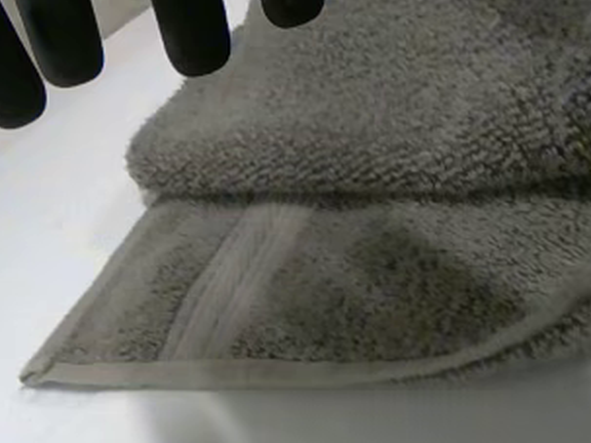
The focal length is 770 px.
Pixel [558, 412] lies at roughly 16 cm from the camera.
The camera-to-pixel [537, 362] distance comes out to 17 cm.
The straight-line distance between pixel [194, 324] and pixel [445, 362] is 9 cm.
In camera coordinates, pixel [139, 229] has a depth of 32 cm.
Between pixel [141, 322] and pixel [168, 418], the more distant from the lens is pixel [141, 322].
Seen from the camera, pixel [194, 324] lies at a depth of 24 cm.
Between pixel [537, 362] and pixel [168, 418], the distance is 10 cm.
